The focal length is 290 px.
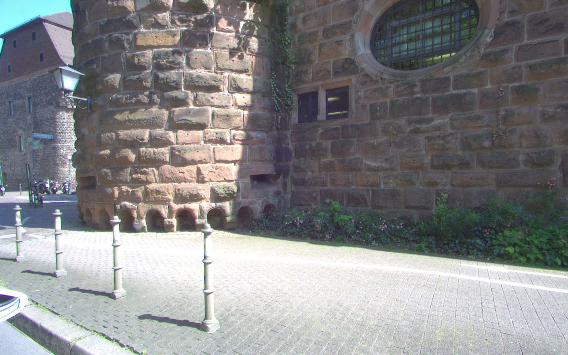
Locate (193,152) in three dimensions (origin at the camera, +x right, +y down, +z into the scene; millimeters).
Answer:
(-2104, -670, 6726)

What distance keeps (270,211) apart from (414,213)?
3.59 m

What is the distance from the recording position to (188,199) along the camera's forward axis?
679 centimetres

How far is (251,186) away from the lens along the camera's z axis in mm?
7499

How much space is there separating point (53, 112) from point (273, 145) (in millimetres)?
39931

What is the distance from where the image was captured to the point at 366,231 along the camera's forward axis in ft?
19.8

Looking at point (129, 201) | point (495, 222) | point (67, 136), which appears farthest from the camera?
point (67, 136)

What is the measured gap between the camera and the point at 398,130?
21.9ft

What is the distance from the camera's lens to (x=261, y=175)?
7965 mm

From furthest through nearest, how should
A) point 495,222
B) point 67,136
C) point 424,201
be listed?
point 67,136 → point 424,201 → point 495,222

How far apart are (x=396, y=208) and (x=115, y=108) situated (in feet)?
23.0

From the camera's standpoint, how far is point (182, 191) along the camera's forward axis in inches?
264

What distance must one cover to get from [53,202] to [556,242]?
20983 mm

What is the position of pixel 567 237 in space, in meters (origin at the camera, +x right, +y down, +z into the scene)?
(4.20, 0.78, 4.31)

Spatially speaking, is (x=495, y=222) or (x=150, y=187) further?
(x=150, y=187)

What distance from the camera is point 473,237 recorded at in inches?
205

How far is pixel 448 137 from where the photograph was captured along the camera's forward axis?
20.2 ft

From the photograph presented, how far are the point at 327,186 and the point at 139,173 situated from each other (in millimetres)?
4608

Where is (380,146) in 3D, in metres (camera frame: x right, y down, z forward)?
(2.26, -0.83, 6.84)

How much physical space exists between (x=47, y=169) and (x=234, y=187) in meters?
40.6

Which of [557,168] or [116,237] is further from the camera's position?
[116,237]

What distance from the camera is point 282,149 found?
7835mm

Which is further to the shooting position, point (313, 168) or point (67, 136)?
point (67, 136)
